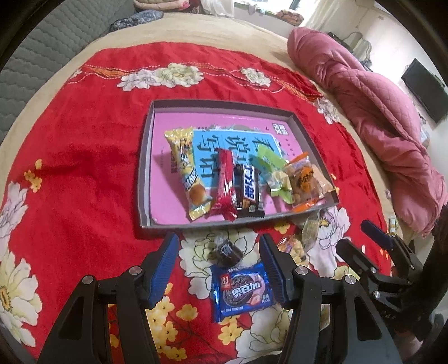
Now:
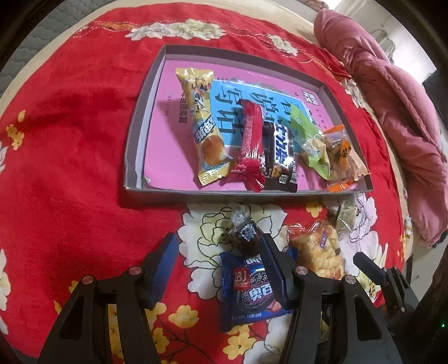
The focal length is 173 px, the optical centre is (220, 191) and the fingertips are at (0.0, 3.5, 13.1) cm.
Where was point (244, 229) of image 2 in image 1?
[223, 247]
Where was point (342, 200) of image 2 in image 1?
[307, 216]
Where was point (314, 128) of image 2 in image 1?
[281, 160]
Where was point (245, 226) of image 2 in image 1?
[223, 245]
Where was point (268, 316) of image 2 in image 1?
[248, 309]
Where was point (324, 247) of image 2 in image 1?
[291, 256]
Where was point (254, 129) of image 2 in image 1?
[226, 174]
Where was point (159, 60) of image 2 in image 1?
[150, 116]
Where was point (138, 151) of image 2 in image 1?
[145, 198]
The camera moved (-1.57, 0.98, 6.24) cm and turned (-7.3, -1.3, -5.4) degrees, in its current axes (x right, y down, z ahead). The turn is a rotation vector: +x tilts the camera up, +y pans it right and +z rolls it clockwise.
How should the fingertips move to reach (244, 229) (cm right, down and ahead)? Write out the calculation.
In image 1: (223, 247)
Lens distortion: small
With the camera's turn undone = (223, 247) rotated by (7.3, 1.3, 5.4) degrees = (223, 224)
Disparity in x = 223 − 244 = -21 px
Pixels from centre = 223 − 220 = 3 px
Depth = (focal length × move right − pixels from centre × move ahead) / disparity = (173 × (-1.57) − 3 × 6.24) / (-21) = (-271.61 − 18.72) / (-21) = -290.33 / (-21) = 13.8 cm
Right of the camera = (x − centre x) × depth / focal length = (244 − 220) × 13.8 / 173 = 1.9 cm
Down from the camera = (y − centre y) × depth / focal length = (229 − 191) × 13.8 / 173 = 3.0 cm
From the fingertips = (right, down, depth) − fingertips = (1.9, 3.0, 13.8) − (0.0, 3.5, 13.1) = (1.9, -0.5, 0.7) cm
Between the fingers? maybe
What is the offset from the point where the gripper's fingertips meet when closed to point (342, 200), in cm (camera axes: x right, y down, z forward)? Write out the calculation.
In image 1: (307, 216)
Lens distortion: too large to triangulate
Depth by eye ≈ 16.9 cm
Right of the camera ≈ 14.5 cm
Down from the camera ≈ 1.0 cm
From the fingertips = (right, down, depth) − fingertips = (14.5, 1.0, 16.9) − (0.0, 3.5, 13.1) = (14.5, -2.5, 3.8) cm
Between the fingers? no
